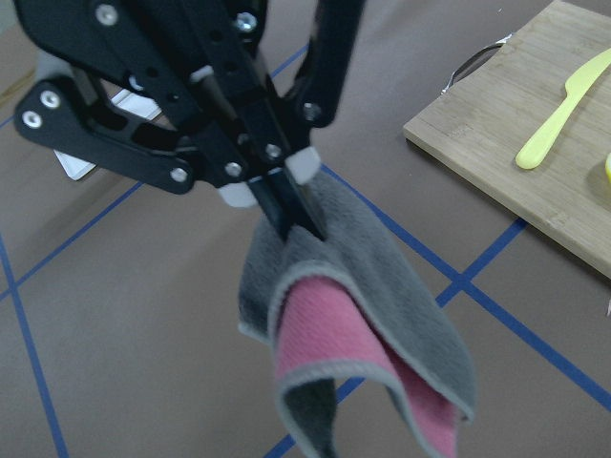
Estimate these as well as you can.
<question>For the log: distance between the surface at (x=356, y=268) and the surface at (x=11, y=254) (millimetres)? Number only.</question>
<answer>624</answer>
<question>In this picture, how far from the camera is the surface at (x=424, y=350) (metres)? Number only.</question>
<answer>0.172</answer>
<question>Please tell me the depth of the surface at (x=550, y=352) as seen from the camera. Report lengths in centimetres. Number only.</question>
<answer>34.1</answer>
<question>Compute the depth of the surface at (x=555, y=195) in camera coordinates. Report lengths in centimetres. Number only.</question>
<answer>38.8</answer>
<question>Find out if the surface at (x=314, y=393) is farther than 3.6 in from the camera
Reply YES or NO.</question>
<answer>YES.</answer>
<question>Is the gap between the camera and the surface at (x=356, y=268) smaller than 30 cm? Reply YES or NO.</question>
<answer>YES.</answer>
